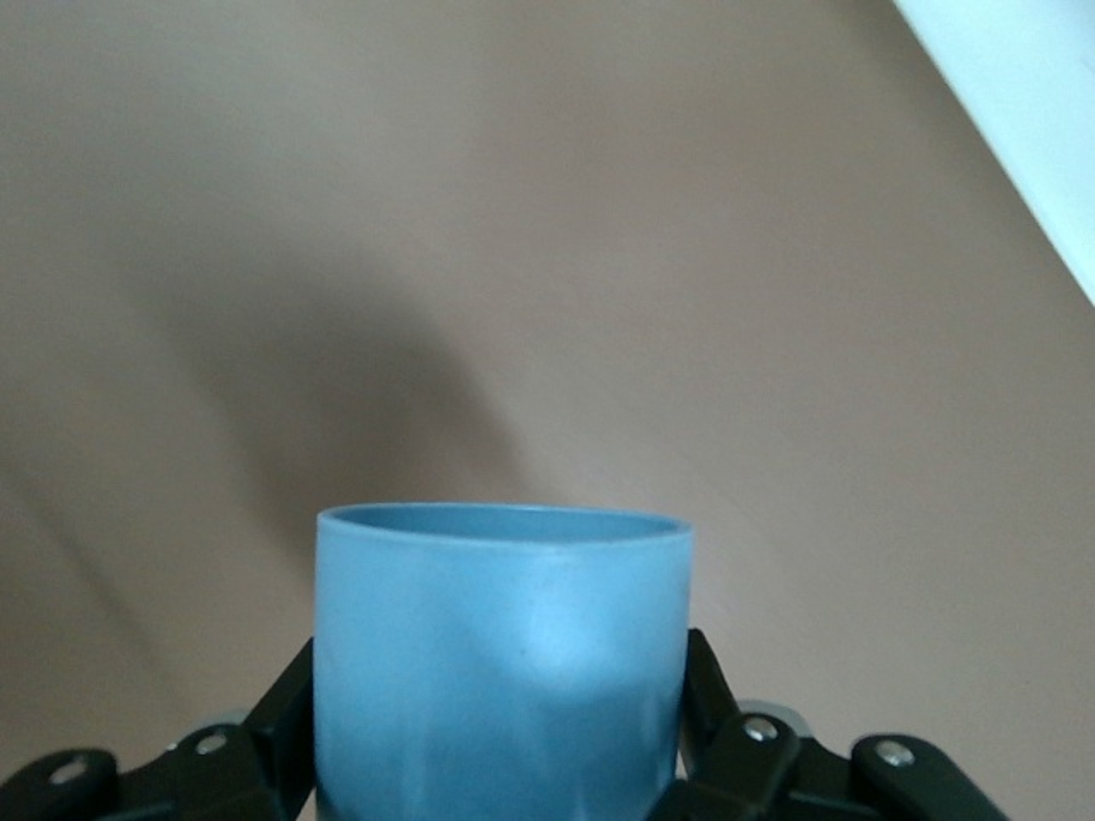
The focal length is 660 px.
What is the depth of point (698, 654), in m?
0.14
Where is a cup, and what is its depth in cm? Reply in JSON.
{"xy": [500, 662], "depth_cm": 10.3}
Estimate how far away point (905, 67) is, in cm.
33.4
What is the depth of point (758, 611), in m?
0.32
